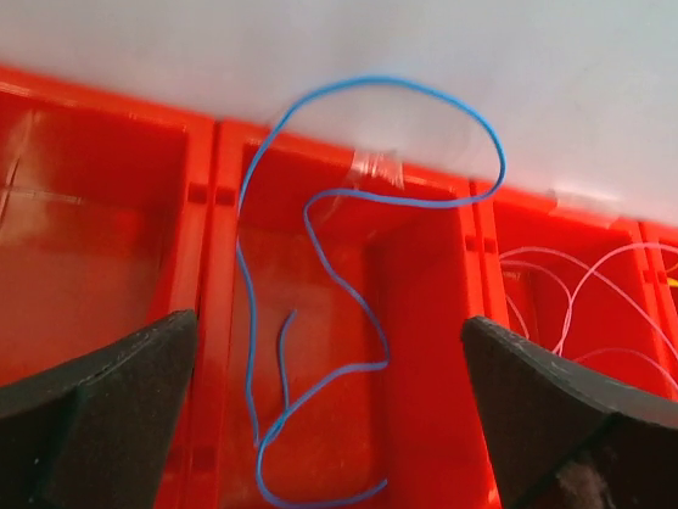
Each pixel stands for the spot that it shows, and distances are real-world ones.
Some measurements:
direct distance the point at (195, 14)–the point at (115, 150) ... 0.07 m
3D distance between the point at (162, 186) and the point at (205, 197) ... 0.05 m
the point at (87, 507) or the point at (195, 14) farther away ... the point at (195, 14)
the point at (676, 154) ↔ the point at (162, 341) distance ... 0.23 m
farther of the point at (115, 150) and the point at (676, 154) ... the point at (676, 154)
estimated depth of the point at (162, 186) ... 0.21 m
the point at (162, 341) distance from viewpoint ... 0.12 m
